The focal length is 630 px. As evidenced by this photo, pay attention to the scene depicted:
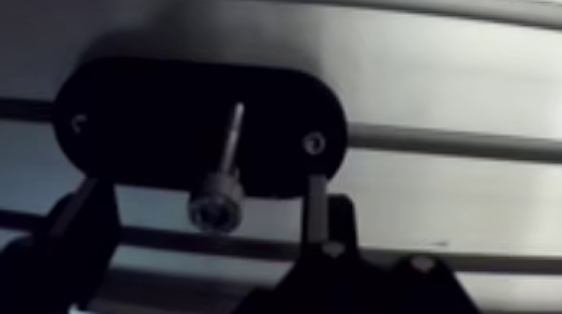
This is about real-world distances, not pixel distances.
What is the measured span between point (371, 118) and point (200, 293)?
0.10 m

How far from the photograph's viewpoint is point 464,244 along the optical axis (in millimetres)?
233

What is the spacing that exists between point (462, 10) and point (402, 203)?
0.07 metres

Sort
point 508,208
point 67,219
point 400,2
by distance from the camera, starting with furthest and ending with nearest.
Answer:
1. point 508,208
2. point 400,2
3. point 67,219

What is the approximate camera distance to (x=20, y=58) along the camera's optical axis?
8.52 inches

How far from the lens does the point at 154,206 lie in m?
0.24

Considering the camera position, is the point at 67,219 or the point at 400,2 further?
the point at 400,2

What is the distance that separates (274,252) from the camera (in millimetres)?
244

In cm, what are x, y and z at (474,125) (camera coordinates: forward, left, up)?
(21.3, -6.8, 1.1)

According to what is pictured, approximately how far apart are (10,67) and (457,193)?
0.567ft

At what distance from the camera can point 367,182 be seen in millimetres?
226

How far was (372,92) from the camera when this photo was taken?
0.21m

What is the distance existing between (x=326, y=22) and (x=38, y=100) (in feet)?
0.36

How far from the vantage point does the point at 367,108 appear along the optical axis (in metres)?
0.21

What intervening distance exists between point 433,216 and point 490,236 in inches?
0.99

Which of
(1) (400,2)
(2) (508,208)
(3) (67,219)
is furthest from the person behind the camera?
(2) (508,208)

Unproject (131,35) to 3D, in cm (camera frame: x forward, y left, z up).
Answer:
(21.0, 5.2, 4.2)

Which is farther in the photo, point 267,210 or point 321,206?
point 267,210

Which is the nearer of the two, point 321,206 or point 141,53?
point 321,206

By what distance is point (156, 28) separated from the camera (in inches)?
8.21

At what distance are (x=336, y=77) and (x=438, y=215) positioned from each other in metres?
0.07

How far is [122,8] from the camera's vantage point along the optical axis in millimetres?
206

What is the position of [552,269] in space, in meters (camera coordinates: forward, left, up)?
(0.238, -0.111, -0.047)
